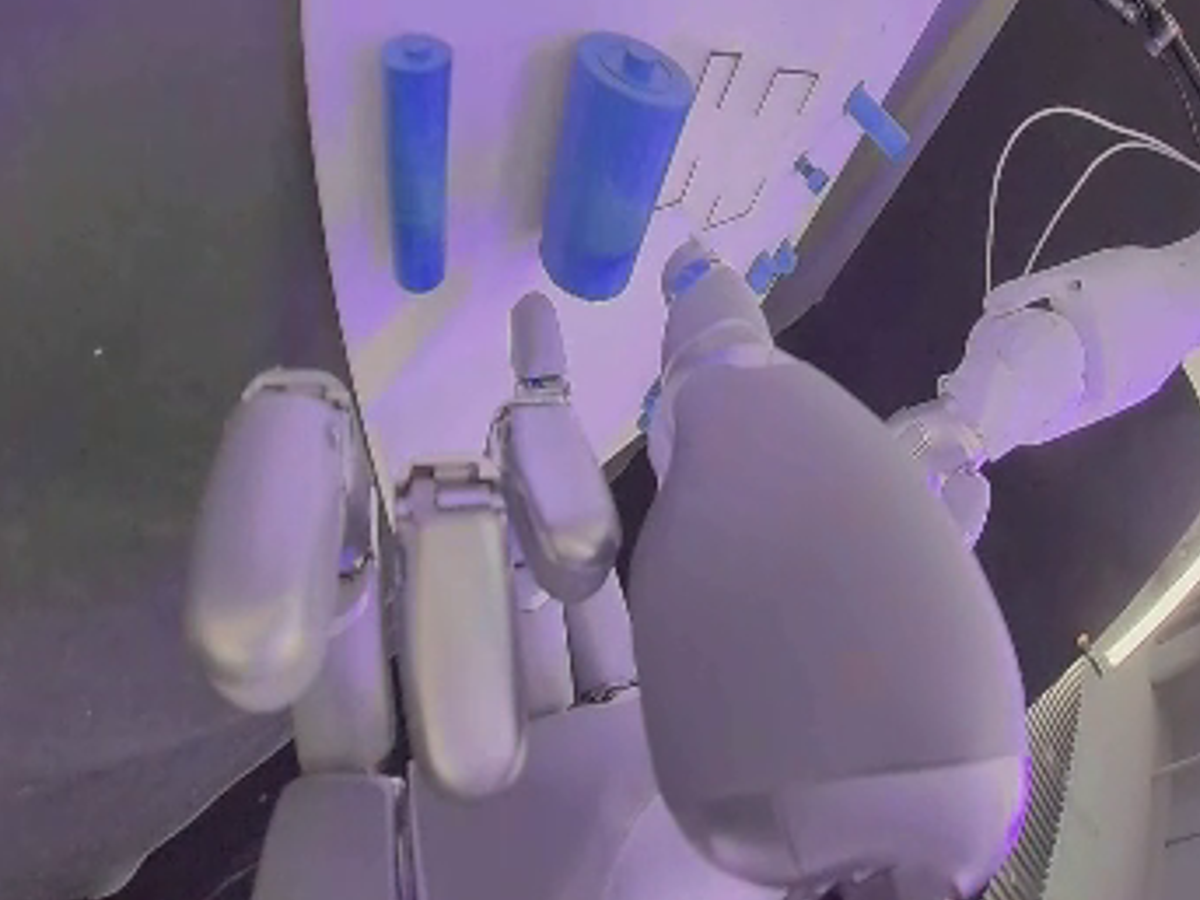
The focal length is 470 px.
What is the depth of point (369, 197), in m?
0.095
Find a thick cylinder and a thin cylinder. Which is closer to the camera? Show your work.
Thick cylinder: at (613, 159), depth ≈ 11.1 cm
Thin cylinder: at (414, 159), depth ≈ 8.4 cm
Depths: 8.4 < 11.1
Closer to the camera: thin cylinder
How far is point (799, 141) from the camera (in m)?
0.248
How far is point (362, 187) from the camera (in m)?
0.092
